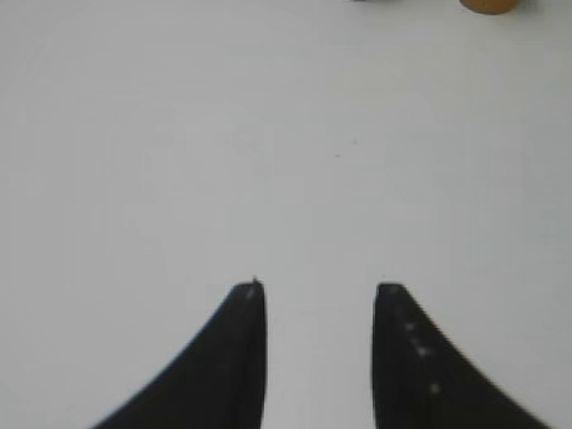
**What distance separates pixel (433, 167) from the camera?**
Approximately 40.7cm.

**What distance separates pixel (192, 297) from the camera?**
Approximately 35.9cm.

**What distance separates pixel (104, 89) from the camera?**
Approximately 46.3cm.

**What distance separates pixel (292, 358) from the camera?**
Approximately 33.6cm.

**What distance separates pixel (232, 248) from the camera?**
Approximately 37.7cm.

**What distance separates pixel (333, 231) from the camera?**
Approximately 38.1cm.

